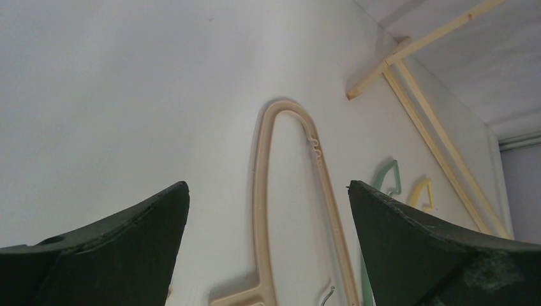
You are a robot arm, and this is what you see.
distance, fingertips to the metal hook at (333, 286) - 0.243 m
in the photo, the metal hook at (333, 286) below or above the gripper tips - below
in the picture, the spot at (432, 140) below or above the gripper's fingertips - above
